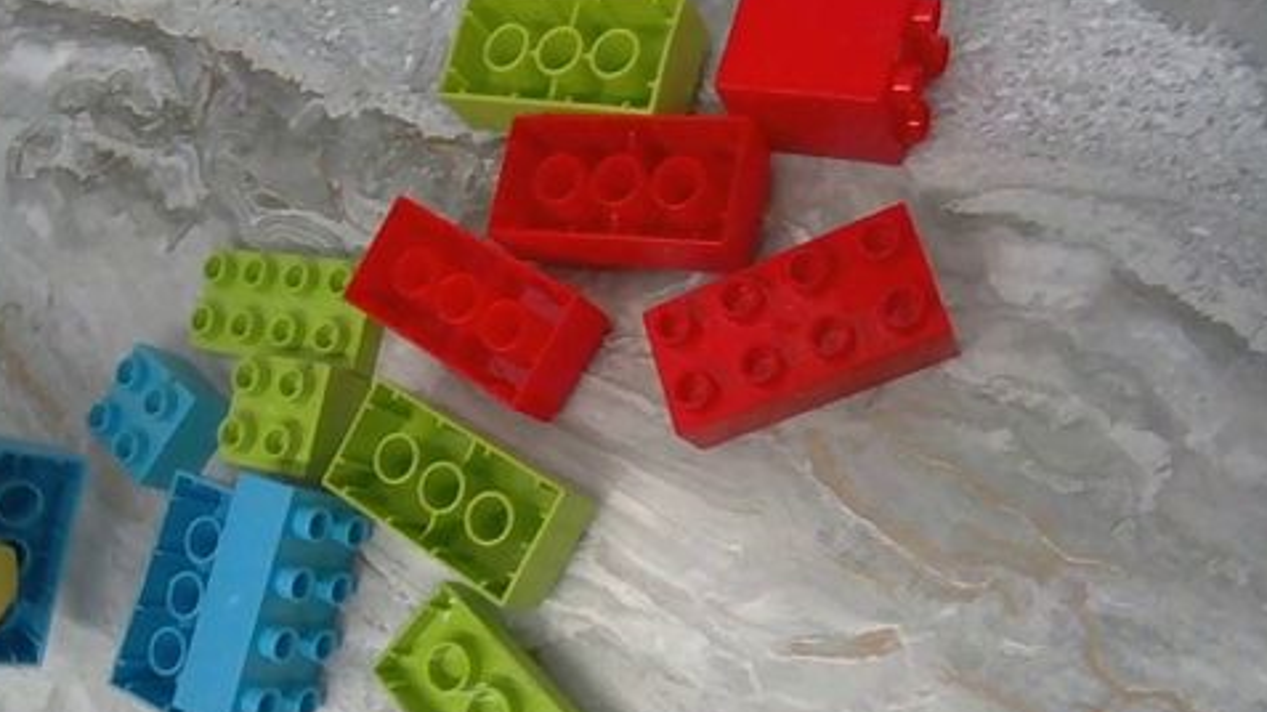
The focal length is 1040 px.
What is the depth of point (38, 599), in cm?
30.1
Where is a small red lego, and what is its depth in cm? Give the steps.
Pixel: (832, 317)
Edges: (662, 379), (933, 277)
Size in the image = sqrt((933 - 662)^2 + (379 - 277)^2) = 290 px
Physical size: about 6.2 cm
Depth = focal length * physical size / size in the image = 1040 * 6.2 / 290 = 22.2 cm
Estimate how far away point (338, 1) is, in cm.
32.3
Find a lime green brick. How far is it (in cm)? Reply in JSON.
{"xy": [532, 46], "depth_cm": 26.7}
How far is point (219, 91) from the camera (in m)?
0.339
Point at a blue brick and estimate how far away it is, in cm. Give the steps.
Pixel: (160, 415)
Edges: (115, 375), (204, 463)
Size in the image = sqrt((204 - 115)^2 + (463 - 375)^2) = 125 px
Physical size: about 3.7 cm
Depth = focal length * physical size / size in the image = 1040 * 3.7 / 125 = 30.8 cm
